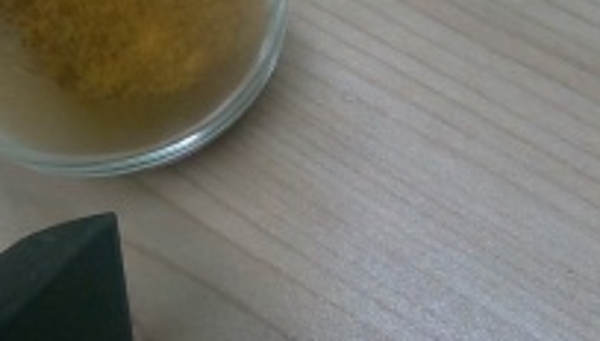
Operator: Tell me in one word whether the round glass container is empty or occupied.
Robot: Occupied
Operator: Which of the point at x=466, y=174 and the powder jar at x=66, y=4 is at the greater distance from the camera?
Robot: the point at x=466, y=174
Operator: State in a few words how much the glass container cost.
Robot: Can't tell from the photo
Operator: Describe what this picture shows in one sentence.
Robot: A round clear glass container holding something yellowish-brown sits on a light wood-grain surface, with a dark angular object at the lower left.
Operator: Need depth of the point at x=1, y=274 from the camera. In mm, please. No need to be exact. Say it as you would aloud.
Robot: seventy-seven millimetres
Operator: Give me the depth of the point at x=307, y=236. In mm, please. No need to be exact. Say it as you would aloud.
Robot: one hundred thirty-three millimetres
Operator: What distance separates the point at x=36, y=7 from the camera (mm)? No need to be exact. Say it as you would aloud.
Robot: one hundred three millimetres
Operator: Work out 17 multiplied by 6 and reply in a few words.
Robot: It is 102
